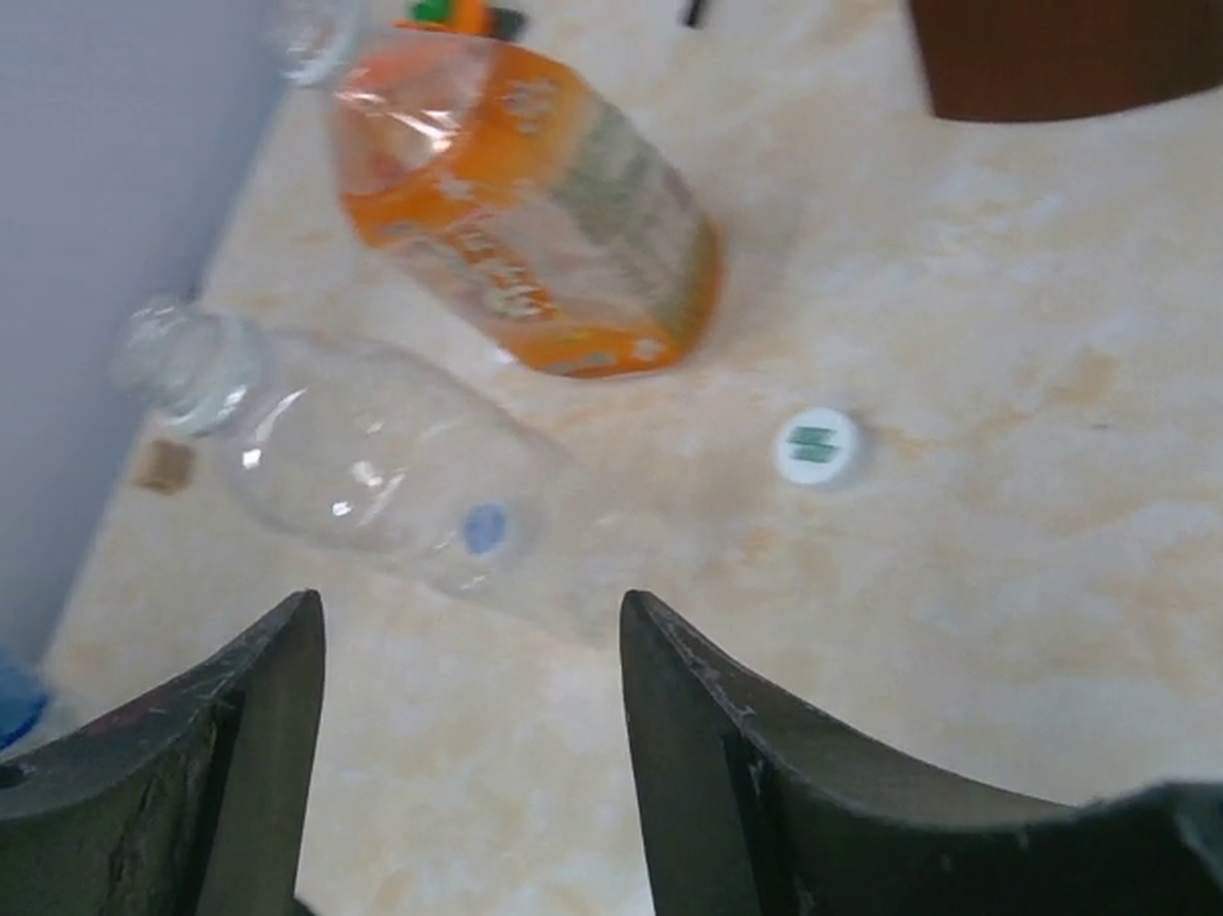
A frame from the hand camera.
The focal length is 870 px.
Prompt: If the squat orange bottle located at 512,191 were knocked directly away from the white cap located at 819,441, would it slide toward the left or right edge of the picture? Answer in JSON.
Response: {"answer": "left"}

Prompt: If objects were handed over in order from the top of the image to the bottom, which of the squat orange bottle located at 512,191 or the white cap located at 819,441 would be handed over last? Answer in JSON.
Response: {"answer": "the white cap"}

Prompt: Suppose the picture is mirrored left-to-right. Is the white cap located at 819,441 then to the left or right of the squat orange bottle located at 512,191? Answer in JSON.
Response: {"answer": "left"}

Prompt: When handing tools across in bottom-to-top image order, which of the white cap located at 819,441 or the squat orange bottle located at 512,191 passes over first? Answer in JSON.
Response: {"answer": "the white cap"}

